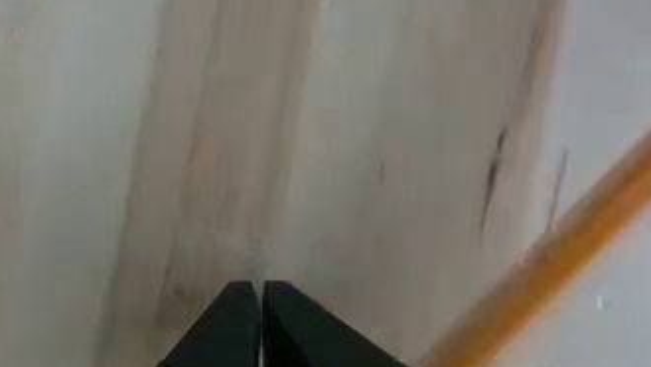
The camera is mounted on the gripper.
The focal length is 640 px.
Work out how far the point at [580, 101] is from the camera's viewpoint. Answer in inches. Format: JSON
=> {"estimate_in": 4.9}
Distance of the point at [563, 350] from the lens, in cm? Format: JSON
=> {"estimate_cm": 12.2}
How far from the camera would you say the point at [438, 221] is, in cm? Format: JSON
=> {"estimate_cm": 11.7}
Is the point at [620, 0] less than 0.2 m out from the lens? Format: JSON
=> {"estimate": true}
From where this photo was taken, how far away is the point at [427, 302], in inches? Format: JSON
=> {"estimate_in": 4.6}
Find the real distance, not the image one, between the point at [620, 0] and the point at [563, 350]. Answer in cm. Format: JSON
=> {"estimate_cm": 6.3}
